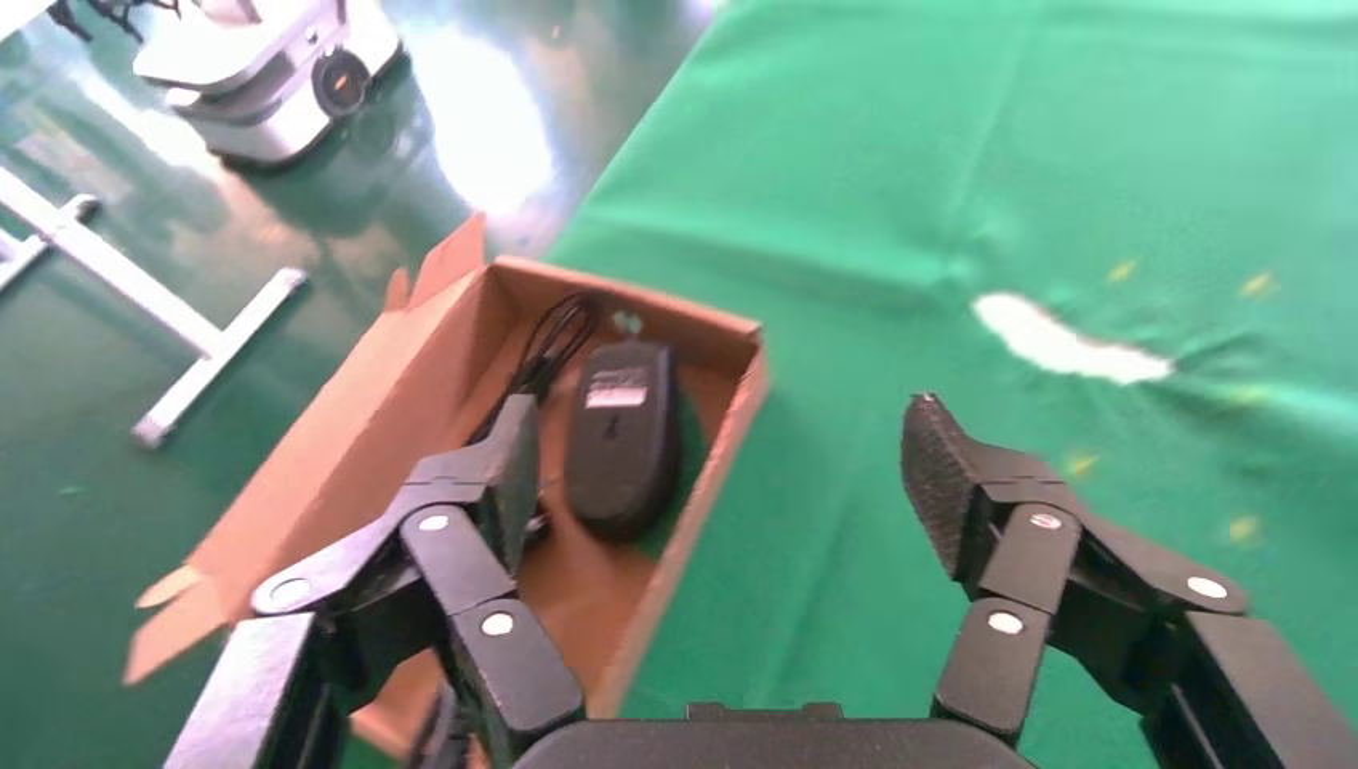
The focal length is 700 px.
Give me the width of the mouse at (x=622, y=433), please.
1. 3 cm 2. 1 cm 3. 6 cm
3
What's the real length of the mouse at (x=622, y=433), longest dimension?
1. 10 cm 2. 6 cm 3. 3 cm 4. 18 cm
1
Give me the depth of the mouse at (x=622, y=433).
1. 64 cm 2. 18 cm 3. 34 cm
3
Say the depth of the box at (x=354, y=433).
1. 85 cm 2. 38 cm 3. 25 cm 4. 57 cm
2
